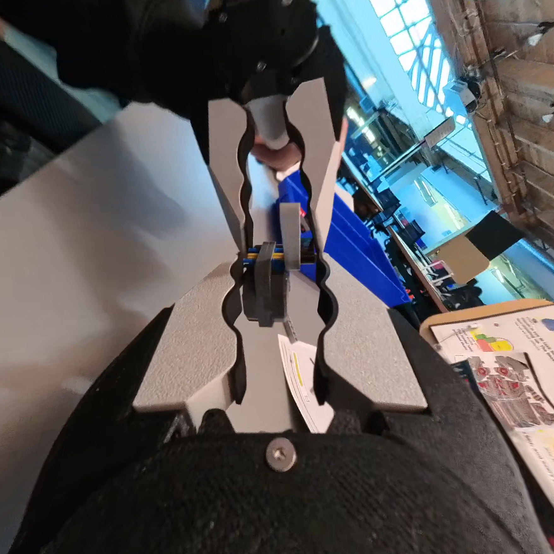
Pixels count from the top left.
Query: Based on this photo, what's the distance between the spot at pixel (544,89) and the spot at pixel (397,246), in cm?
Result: 361.8
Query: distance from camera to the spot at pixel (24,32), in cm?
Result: 21.3
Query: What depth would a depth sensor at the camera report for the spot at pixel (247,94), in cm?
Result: 16.3
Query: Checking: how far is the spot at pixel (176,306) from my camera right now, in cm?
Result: 9.3
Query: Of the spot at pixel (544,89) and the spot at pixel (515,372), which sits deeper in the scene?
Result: spot at pixel (544,89)
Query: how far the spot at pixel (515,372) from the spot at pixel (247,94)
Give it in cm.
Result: 50.6
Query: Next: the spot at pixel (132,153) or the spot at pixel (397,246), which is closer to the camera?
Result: spot at pixel (132,153)
